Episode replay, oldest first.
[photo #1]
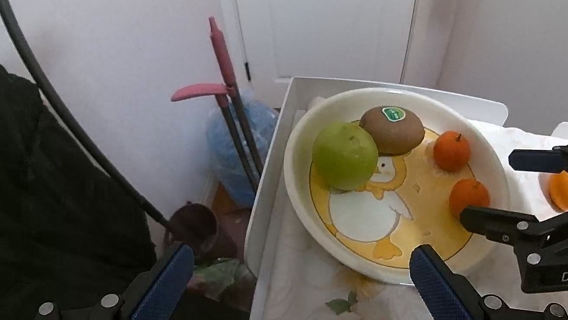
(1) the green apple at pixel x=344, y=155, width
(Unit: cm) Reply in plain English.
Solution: Roughly 5 centimeters.
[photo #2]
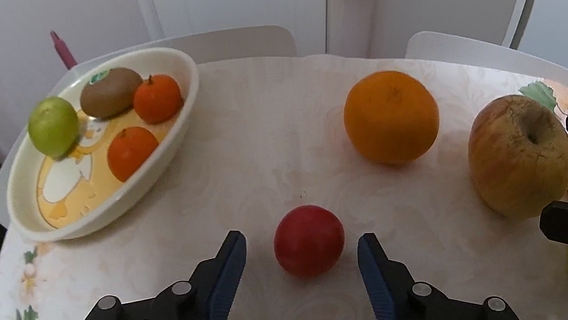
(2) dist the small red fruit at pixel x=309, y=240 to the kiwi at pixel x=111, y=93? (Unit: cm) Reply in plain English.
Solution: It's about 20 centimeters.
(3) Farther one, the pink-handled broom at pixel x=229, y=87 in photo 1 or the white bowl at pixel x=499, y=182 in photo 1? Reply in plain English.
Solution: The pink-handled broom lies farther out.
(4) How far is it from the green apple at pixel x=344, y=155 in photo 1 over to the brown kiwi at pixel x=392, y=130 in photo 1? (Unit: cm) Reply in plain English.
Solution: It's about 6 centimeters.
